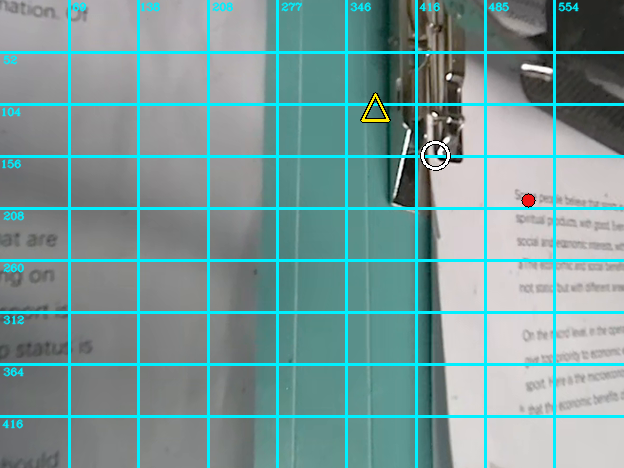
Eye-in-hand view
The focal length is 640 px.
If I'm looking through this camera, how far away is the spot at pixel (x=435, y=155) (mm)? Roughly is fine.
175 mm.

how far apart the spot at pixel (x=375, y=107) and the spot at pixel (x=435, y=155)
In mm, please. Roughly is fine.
22 mm.

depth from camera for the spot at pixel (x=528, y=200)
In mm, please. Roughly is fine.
193 mm.

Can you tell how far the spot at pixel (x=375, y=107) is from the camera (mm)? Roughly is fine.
168 mm.

